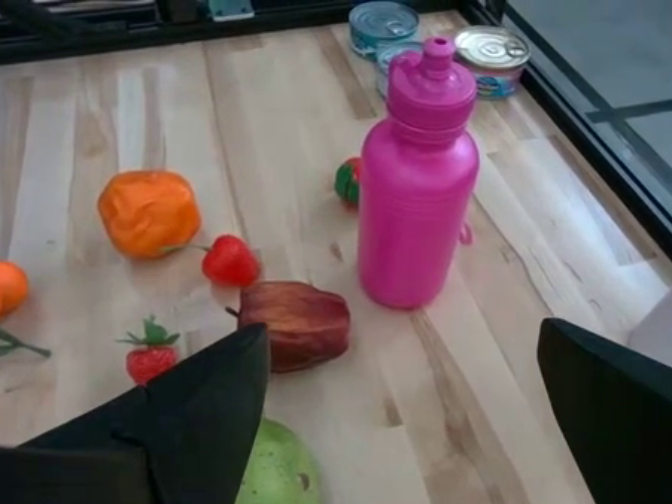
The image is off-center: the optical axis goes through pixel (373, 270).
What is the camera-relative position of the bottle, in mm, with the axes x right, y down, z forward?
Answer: (28, -62, 266)
